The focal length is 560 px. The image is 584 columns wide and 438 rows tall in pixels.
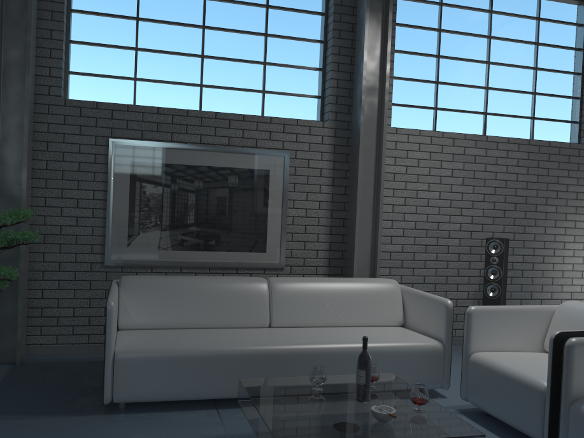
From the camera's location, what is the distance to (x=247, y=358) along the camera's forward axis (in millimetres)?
3409

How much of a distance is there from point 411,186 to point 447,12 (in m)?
1.76

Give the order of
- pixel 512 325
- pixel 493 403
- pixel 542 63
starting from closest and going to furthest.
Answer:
pixel 493 403
pixel 512 325
pixel 542 63

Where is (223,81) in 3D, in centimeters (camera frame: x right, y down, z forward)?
(-60, -120, 490)

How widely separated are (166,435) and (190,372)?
435 millimetres

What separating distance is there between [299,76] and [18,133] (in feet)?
7.82

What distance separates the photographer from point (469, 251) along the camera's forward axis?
539 centimetres

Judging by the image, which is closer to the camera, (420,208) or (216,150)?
(216,150)

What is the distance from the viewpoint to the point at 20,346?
4061 millimetres

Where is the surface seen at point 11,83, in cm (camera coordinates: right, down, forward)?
(-204, -99, 407)

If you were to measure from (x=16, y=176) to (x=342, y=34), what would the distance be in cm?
293

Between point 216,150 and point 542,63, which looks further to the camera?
point 542,63

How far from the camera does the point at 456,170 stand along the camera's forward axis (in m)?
5.33

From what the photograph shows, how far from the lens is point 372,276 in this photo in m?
4.88

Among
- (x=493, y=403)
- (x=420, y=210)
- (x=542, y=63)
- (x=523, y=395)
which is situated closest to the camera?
(x=523, y=395)

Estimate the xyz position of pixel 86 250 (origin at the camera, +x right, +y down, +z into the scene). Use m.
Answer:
(-1.63, 0.25, 4.45)

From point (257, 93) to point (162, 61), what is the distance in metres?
0.86

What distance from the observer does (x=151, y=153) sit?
14.9ft

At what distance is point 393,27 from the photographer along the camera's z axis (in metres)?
5.11

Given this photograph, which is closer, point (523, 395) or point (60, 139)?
point (523, 395)

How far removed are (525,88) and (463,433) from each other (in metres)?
4.32

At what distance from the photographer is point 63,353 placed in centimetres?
442

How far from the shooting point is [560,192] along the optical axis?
18.6ft
